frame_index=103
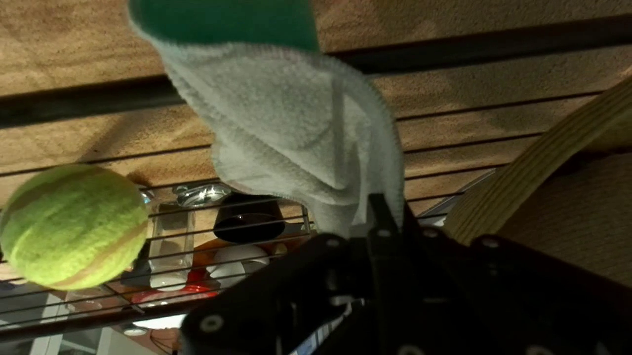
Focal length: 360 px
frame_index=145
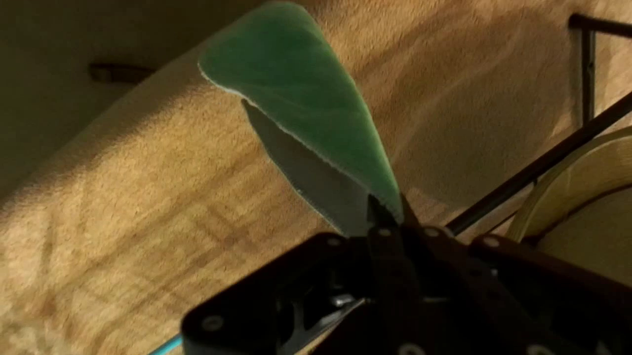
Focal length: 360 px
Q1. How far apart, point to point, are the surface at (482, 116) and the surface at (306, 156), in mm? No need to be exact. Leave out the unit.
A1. 372

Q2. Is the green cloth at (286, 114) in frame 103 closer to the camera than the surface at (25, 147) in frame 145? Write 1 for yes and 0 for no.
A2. 1

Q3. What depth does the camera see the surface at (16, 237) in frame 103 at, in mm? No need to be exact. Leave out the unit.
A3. 157

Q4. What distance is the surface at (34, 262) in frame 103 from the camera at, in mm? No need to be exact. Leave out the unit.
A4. 160

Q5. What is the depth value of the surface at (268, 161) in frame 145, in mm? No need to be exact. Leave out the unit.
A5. 394

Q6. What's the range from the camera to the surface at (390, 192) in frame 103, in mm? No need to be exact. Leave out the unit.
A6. 155

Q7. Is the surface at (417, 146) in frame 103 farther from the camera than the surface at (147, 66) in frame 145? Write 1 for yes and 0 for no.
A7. 0

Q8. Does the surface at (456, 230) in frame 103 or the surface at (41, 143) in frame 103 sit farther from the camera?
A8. surface at (41, 143) in frame 103

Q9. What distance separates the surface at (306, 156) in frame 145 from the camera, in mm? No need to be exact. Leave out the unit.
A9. 183

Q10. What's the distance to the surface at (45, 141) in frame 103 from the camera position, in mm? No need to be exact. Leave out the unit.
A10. 356

